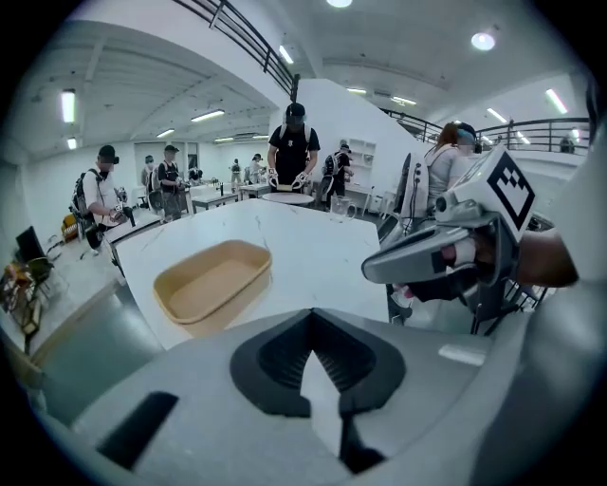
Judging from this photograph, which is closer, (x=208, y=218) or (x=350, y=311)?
(x=350, y=311)

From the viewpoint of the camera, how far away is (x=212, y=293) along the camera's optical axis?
8.01 inches

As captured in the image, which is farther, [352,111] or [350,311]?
[352,111]

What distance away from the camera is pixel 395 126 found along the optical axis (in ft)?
9.205

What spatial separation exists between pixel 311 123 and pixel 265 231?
4303 mm

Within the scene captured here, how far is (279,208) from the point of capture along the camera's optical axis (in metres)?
0.687

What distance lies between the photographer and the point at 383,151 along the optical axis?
3.108 metres

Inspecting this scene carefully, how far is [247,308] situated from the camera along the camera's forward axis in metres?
0.195

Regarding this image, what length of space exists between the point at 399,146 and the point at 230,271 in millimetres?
4554

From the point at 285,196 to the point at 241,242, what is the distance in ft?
3.771

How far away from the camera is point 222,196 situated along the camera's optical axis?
1.991 meters

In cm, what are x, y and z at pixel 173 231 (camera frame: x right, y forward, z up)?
(-43.5, 36.9, 3.5)

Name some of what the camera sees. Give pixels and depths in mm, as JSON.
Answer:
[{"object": "container", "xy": [211, 286], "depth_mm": 216}]

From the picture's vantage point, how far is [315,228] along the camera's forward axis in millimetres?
504

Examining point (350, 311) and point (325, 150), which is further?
point (325, 150)

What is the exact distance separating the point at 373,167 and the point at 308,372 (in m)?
4.233

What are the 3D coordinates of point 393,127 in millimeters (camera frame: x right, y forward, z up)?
(2287, 2824, 3006)

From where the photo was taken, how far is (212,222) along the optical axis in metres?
0.457
